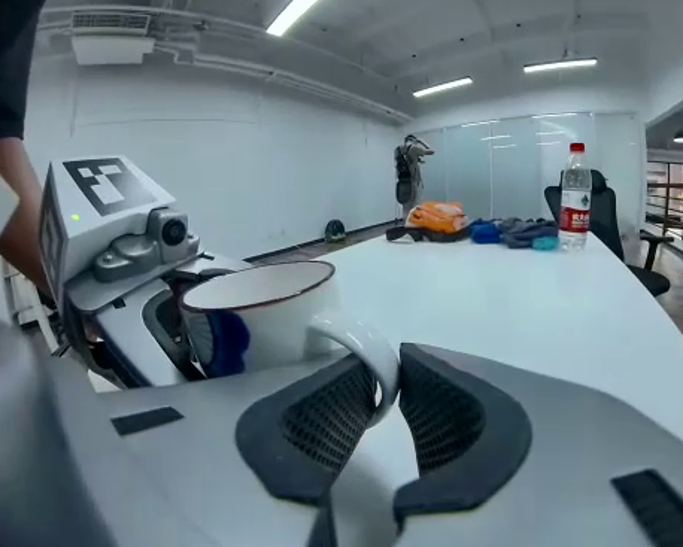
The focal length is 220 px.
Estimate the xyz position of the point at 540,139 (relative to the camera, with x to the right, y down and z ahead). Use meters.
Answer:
(3.876, -2.577, 2.848)

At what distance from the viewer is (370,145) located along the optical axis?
461.2 cm

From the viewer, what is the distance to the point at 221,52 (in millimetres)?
2083

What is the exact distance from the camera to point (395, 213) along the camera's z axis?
18.578 feet

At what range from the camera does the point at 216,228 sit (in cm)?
323.3

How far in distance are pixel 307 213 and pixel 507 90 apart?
4997mm

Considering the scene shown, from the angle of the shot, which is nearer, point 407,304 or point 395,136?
point 407,304

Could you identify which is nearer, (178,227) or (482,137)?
(178,227)

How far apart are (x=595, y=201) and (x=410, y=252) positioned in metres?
1.57

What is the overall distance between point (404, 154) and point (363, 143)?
5.993 ft

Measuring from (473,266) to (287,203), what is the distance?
385.5cm

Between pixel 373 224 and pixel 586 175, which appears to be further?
pixel 373 224

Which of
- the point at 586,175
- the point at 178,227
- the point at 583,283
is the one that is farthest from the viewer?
the point at 586,175

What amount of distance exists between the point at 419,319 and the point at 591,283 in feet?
0.89

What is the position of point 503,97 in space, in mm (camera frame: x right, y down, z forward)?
(3301, -3671, 3048)

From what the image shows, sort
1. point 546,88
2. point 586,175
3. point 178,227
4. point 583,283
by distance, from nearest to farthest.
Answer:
point 178,227, point 583,283, point 586,175, point 546,88

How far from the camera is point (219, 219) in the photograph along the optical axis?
323.1 cm

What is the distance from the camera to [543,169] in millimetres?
3017

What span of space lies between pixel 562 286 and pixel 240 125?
4042 millimetres

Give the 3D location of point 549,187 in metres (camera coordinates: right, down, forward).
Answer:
(1.395, -0.548, 1.045)

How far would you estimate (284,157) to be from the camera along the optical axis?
355.4 cm

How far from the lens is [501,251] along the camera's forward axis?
0.40 m

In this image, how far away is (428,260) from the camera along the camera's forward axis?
0.44m
